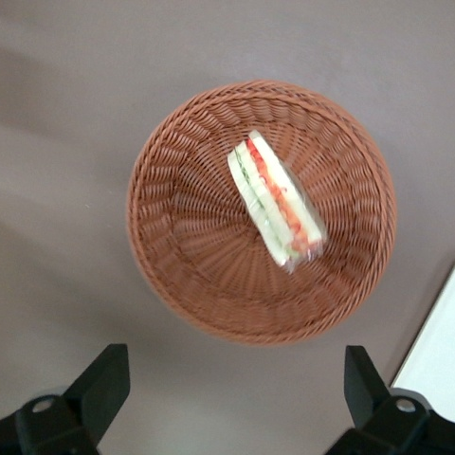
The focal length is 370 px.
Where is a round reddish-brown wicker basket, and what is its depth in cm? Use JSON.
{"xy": [189, 257], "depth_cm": 46.0}
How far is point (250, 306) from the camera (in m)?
0.463
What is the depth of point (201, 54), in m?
0.412
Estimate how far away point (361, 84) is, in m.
0.409
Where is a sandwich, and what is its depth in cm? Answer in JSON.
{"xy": [274, 200], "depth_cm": 34.6}
